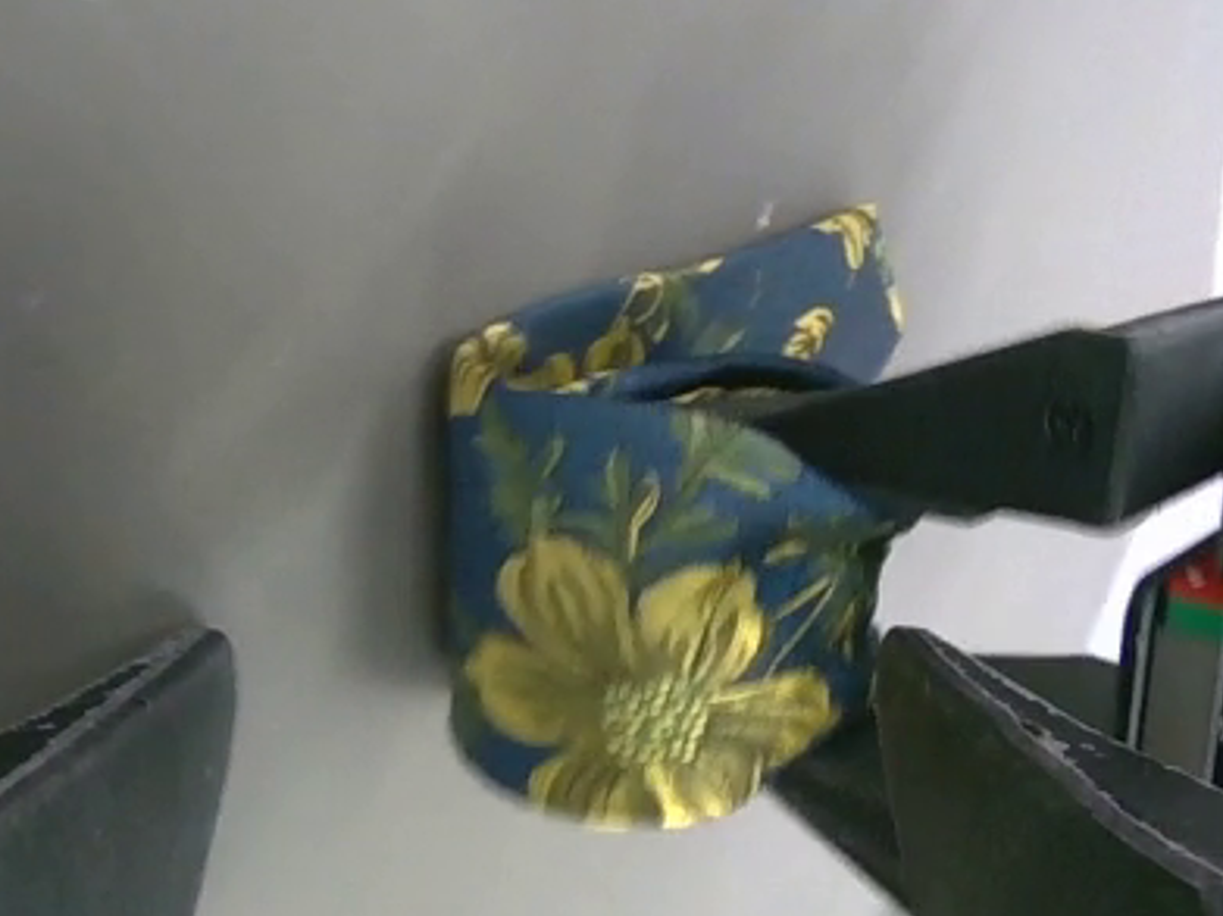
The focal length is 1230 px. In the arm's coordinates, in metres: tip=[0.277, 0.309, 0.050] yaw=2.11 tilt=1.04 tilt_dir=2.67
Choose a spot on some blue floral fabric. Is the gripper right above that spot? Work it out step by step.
Blue floral fabric: at (661, 583)
Where the gripper would land: (339, 565)
Offset right in the picture ≈ 0.013 m
Offset up in the picture ≈ 0.005 m
Picture right, in the arm's axes = (cos(yaw), sin(yaw)) = (cos(2.11), sin(2.11)) = (-0.513, 0.858)
Picture up, in the arm's axes = (-sin(yaw), cos(yaw)) = (-0.858, -0.513)
Move = offset right × picture right + offset up × picture up = 0.013 × (-0.513, 0.858) + 0.005 × (-0.858, -0.513) = (-0.011, 0.009) m
Goal = tip + move = (0.277, 0.309) + (-0.011, 0.009) = (0.266, 0.318) m
Distance to move = √((-0.011)² + 0.009²) = 0.014 m
Lined up (within 0.02 m)? 0.014 < 0.02, so yes
